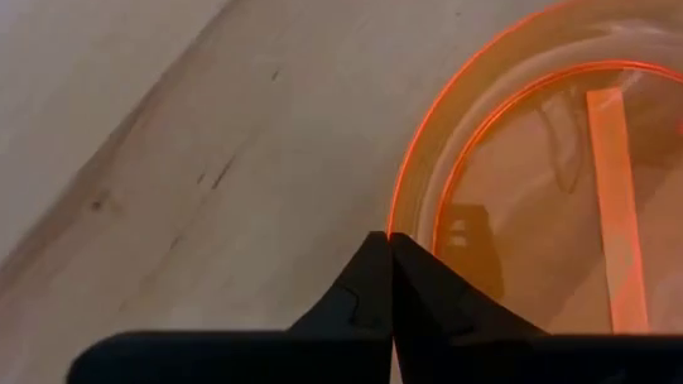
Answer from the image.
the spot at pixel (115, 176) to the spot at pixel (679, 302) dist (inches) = 7.0
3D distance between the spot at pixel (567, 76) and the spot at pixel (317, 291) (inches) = 4.0
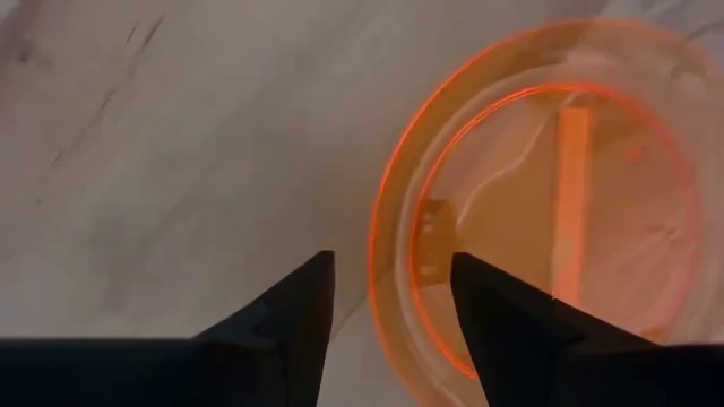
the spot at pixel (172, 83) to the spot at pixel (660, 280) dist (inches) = 7.7
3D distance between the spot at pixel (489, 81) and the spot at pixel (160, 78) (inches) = 4.2
